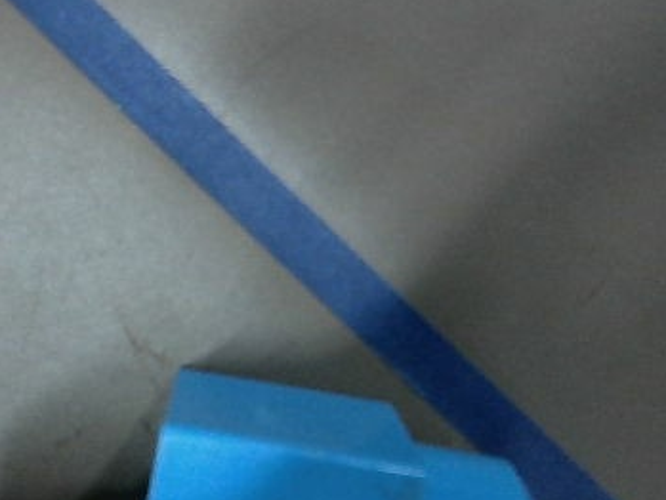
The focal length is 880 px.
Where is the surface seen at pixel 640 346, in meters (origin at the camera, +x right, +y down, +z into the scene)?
(0.051, 0.016, 0.155)

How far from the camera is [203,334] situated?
147 mm

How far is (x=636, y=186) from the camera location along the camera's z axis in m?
0.15

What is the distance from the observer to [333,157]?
5.73 inches

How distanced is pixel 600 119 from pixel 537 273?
0.03 m

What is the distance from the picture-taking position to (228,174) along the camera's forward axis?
0.473ft

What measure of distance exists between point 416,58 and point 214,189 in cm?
3.9

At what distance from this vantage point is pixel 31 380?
0.477ft

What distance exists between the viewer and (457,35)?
0.475 ft

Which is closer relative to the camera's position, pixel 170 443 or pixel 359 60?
pixel 170 443

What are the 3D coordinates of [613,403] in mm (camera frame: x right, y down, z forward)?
(47, 26, 156)

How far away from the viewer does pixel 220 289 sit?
0.15 meters

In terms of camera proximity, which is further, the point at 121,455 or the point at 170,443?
the point at 121,455

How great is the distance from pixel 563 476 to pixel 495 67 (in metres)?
0.07

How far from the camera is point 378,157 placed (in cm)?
14.6

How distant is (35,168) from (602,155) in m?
0.09

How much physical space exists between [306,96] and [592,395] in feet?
0.23

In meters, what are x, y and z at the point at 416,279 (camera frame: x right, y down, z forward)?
(0.014, 0.005, 0.150)

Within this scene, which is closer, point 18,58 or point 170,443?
point 170,443

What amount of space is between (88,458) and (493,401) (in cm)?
6.9

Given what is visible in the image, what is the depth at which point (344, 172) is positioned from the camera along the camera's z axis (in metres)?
0.15
